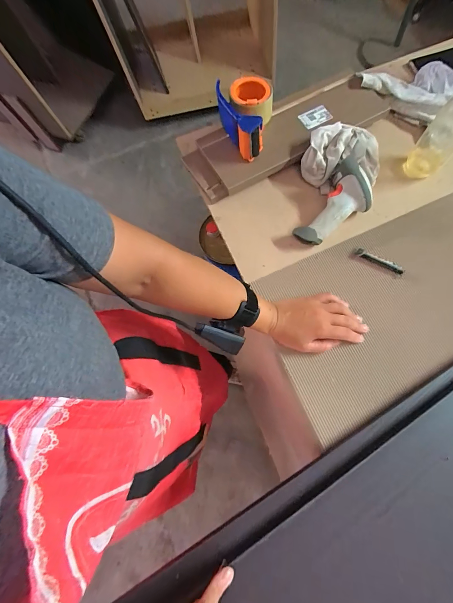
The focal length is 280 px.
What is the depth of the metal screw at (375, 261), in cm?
48.4
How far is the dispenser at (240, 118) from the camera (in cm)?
51.0
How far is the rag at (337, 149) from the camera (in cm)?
51.8
